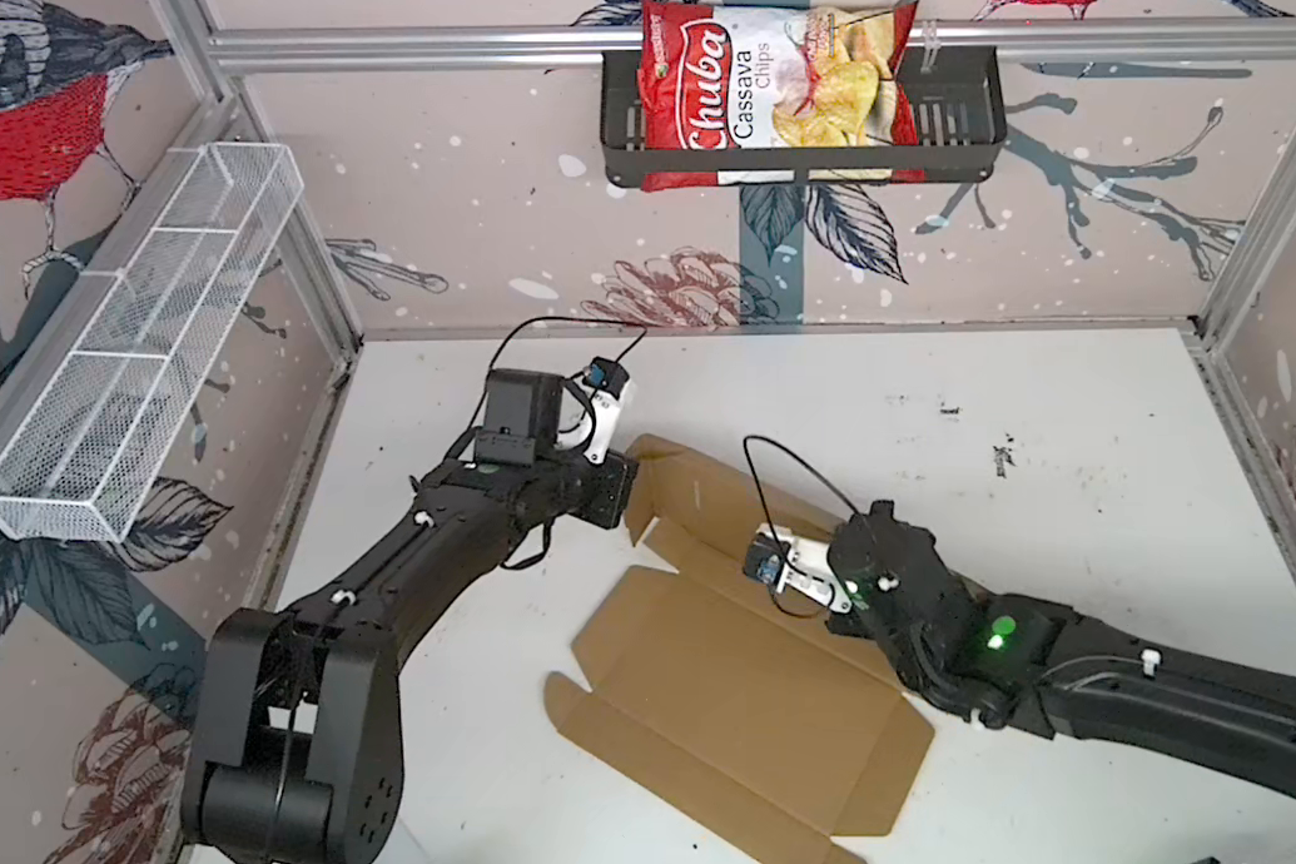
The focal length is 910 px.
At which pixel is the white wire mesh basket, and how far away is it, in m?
(89, 461), 0.710 m
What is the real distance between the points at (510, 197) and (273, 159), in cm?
28.8
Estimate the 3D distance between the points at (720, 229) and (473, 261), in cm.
32.7
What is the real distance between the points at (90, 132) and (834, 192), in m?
0.77
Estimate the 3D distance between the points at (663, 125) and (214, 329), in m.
0.45
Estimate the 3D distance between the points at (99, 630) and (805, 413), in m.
0.78
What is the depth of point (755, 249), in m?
1.19
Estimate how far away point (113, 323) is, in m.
0.77
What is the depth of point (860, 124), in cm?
89.2
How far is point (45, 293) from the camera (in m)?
0.76
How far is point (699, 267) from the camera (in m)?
1.21
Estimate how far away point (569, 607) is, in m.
0.97
